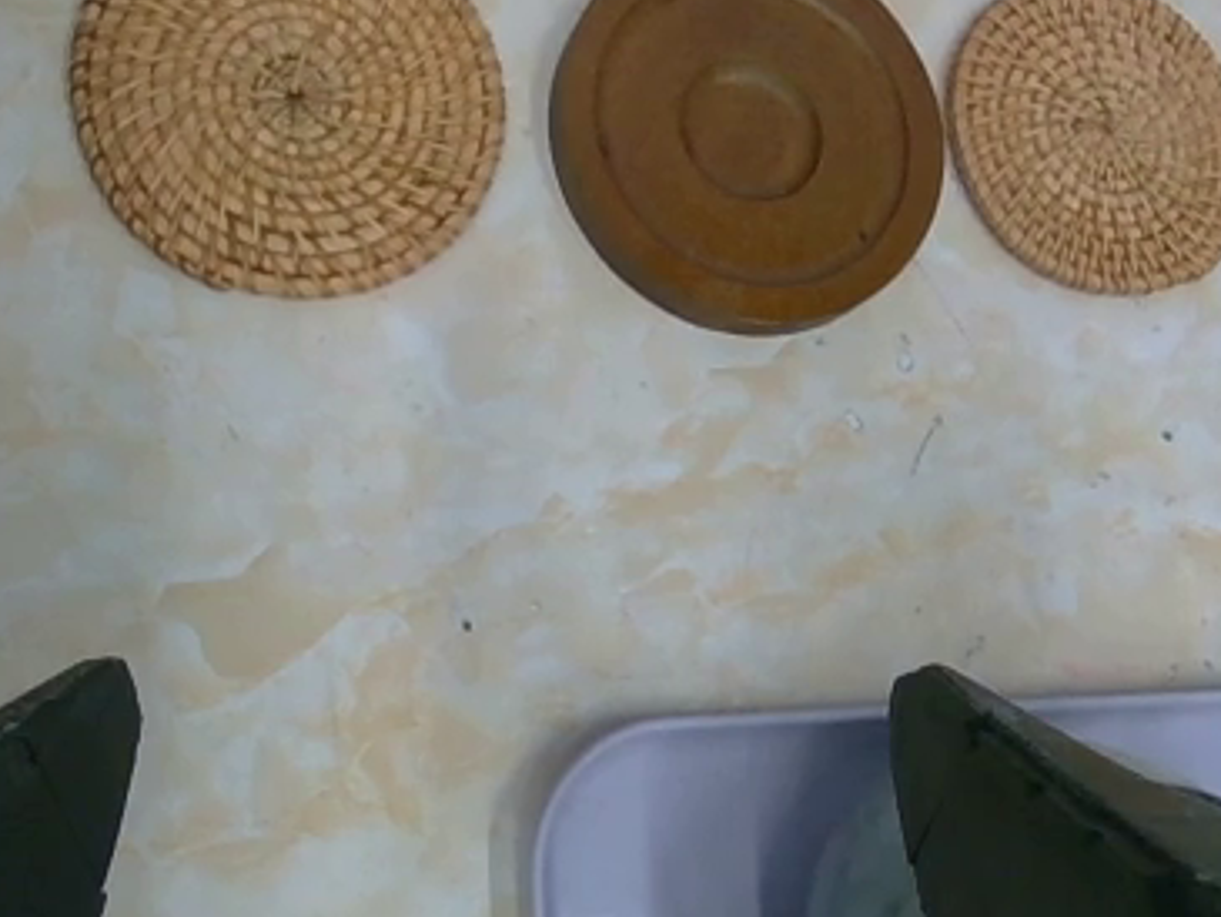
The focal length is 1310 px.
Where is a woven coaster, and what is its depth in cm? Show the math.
Location: (282, 75)
Edges: (71, 95), (503, 95)
Size in the image = 503 - 71 = 432 px
Real size ~ 10.6 cm
Depth = focal length * real size / size in the image = 1310 * 10.6 / 432 = 32.1 cm
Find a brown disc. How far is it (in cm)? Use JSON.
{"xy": [744, 125], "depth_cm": 34.7}
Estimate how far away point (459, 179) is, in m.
0.329
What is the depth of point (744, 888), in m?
0.320
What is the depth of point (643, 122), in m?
0.338
